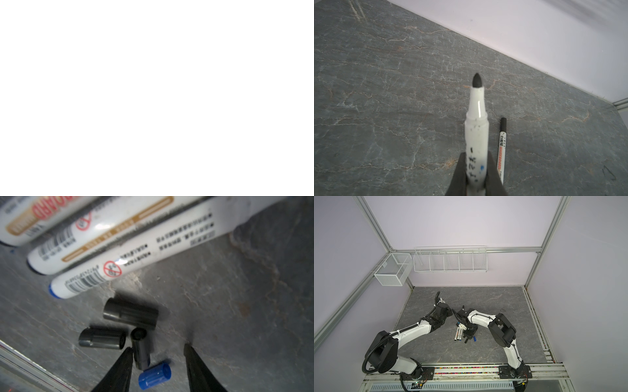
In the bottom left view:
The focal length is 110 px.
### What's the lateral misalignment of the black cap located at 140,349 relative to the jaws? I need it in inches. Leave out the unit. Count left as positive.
0.5

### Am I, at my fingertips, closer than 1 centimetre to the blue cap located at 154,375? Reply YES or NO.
NO.

